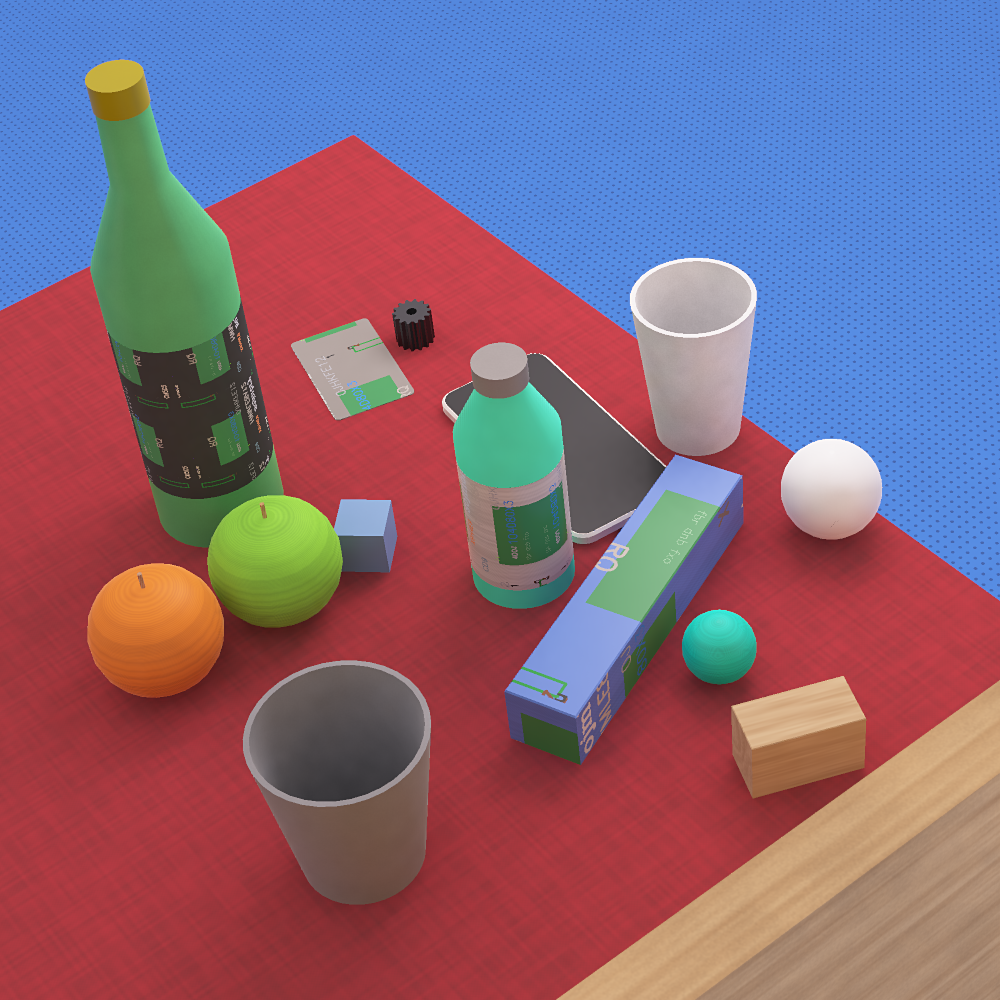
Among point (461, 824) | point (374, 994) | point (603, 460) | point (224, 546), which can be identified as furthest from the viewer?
point (603, 460)

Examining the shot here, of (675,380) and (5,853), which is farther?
(675,380)

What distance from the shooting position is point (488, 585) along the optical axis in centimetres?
121.4

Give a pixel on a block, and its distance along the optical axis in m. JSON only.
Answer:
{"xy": [366, 535], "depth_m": 1.228}

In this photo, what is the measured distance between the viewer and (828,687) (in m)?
1.10

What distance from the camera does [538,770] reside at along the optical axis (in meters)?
1.13

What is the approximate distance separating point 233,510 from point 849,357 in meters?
1.23

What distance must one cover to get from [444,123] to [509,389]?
5.329 ft

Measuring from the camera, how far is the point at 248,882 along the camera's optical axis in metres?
1.10

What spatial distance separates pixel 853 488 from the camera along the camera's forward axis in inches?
47.06

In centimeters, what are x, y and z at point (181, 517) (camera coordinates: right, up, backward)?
(-18.6, -1.0, -126.3)

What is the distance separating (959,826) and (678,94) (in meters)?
2.26

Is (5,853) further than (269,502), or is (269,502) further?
(269,502)

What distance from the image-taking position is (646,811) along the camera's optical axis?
1106 mm

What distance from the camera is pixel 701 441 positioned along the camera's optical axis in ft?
4.21

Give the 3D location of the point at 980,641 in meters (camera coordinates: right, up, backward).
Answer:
(0.259, -0.076, -1.168)

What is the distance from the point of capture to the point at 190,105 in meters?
2.78

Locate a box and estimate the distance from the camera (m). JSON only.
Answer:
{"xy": [624, 610], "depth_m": 1.155}

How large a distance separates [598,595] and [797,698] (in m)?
0.13
